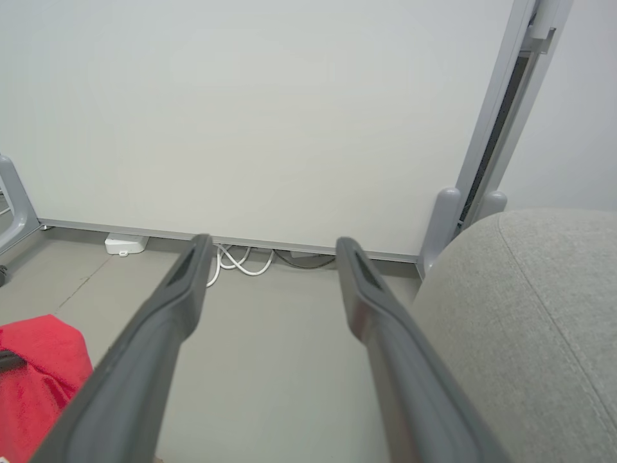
Input: Estimate how far from the lens the point at (533, 417) is.
Output: 19.4 cm
Input: How far off is the point at (286, 175) from whoever took this picture?
Output: 61.4 cm
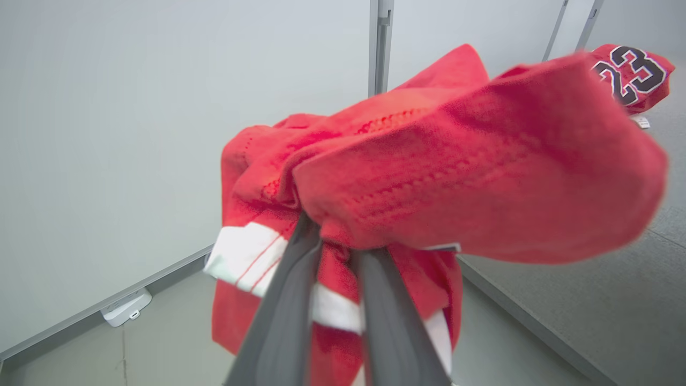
Input: Estimate how far from the lens the point at (356, 259) is.
Output: 8.1 cm
Input: How far off is the point at (123, 282) from whoever took this picture?
Output: 53.8 cm
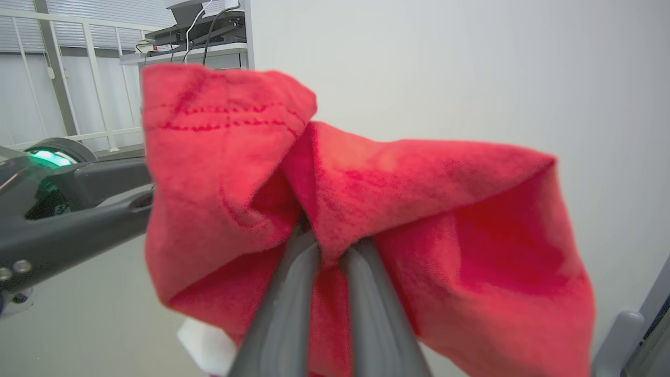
Input: Estimate how far from the lens the point at (459, 57) is.
Output: 49.3 cm
Input: How far off is the point at (453, 13) from whoever took this picture?
Output: 47.7 cm
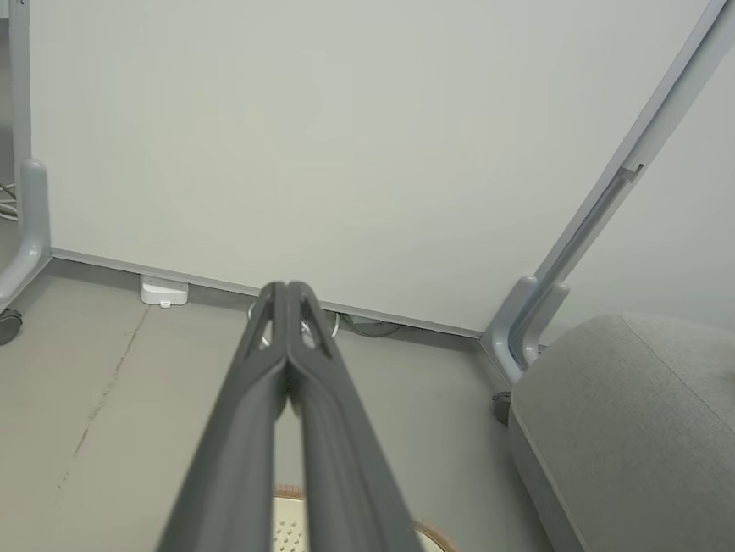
Input: Estimate how far from the lens the point at (433, 218) is.
Output: 80.0 cm
Input: How far off is the point at (549, 463) from whoever took this picture?
Output: 63.5 cm
